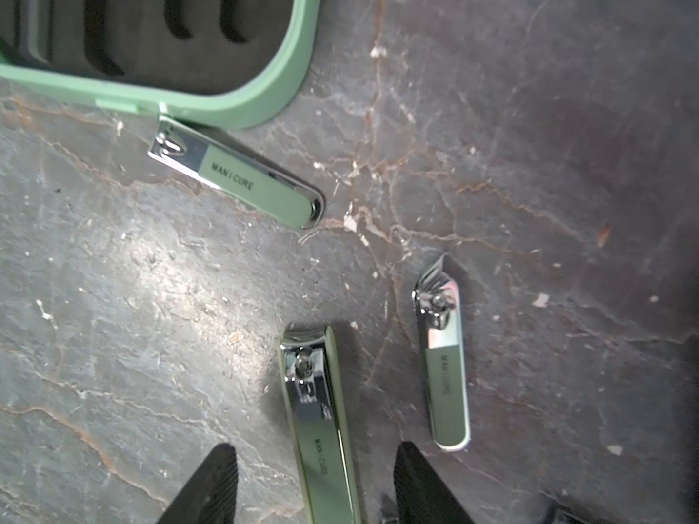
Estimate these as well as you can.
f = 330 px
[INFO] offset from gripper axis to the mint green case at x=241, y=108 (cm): 2.3 left and 8.8 up
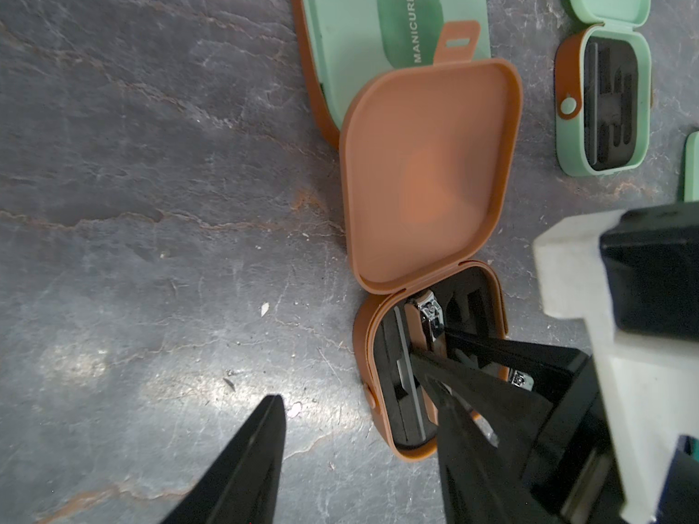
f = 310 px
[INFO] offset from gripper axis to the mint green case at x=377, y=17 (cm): 0.9 right and 11.1 up
